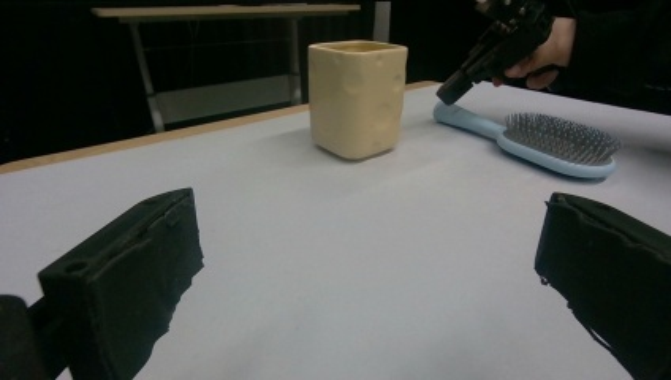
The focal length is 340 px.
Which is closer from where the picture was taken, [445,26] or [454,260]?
[454,260]

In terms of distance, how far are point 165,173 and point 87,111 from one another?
60.12 inches

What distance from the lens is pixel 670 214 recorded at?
28.2cm

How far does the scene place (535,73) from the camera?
414 mm

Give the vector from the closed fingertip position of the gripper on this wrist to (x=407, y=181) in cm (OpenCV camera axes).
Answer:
(6.0, -1.6, 22.0)

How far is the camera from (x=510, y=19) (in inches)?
14.69

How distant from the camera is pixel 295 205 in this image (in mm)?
295

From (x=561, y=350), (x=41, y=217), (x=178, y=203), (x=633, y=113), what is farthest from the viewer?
(x=633, y=113)

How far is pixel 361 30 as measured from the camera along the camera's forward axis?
184.3cm

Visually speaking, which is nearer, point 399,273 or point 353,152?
point 399,273

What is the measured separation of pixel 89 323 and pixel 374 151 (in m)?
0.333

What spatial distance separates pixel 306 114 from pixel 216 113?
57.14 inches

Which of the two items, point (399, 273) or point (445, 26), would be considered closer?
point (399, 273)

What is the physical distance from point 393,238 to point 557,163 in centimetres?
20.6

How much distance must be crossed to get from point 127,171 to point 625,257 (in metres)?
0.395

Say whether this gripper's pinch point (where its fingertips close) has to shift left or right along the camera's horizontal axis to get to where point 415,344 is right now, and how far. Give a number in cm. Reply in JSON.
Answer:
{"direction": "right", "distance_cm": 3.2}

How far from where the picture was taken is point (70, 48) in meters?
1.377

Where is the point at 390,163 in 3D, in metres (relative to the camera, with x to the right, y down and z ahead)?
(0.058, -0.028, 0.367)

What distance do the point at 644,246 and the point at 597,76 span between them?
16.81 inches

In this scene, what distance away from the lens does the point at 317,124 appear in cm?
38.1

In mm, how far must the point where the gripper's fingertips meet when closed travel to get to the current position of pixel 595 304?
64

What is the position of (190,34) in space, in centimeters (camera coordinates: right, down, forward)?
(-74.1, -79.8, 174.4)

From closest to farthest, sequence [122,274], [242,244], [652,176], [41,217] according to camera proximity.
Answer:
[122,274], [242,244], [41,217], [652,176]

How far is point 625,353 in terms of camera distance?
0.218 feet

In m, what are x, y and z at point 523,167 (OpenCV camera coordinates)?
(0.198, -0.025, 0.362)

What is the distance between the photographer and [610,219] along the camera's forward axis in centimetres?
7.2

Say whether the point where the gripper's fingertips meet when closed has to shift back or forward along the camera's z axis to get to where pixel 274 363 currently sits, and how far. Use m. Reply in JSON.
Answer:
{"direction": "forward", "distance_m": 0.054}
